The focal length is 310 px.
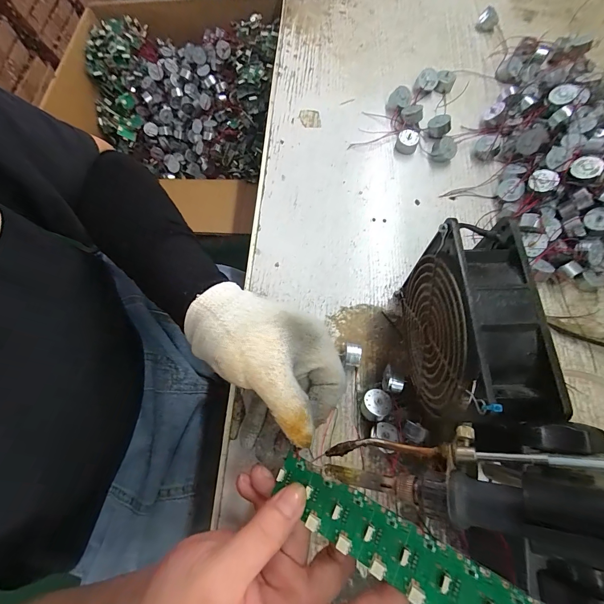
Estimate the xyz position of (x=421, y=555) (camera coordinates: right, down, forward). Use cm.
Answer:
(6.2, 13.1, 16.3)

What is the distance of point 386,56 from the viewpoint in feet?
1.380

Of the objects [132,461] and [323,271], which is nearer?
[323,271]

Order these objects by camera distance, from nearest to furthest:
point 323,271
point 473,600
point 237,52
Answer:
point 473,600 → point 323,271 → point 237,52

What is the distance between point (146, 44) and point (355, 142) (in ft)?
1.480

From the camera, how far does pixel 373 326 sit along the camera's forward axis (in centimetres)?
29.5

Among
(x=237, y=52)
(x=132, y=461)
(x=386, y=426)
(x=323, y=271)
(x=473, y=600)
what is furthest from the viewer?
(x=237, y=52)

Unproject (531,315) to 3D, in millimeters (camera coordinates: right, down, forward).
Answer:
(124, 7, 170)

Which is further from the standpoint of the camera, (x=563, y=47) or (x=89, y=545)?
(x=563, y=47)

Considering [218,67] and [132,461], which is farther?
[218,67]

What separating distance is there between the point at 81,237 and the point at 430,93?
1.398 feet

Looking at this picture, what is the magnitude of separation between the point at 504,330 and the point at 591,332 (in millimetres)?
187

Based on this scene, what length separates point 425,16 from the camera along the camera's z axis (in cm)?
45.3

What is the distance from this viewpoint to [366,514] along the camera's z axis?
0.583 ft

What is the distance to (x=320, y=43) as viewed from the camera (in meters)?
0.425

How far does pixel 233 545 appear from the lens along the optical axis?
0.166m

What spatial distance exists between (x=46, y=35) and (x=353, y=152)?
1424 millimetres

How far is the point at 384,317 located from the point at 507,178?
20.3 centimetres

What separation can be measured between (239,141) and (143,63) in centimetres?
21.0

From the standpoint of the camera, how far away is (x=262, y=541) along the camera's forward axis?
0.554 feet

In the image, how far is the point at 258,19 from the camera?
19.64 inches

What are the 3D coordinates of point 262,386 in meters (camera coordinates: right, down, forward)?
(-0.024, 0.052, 0.192)

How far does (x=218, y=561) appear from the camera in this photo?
0.162m
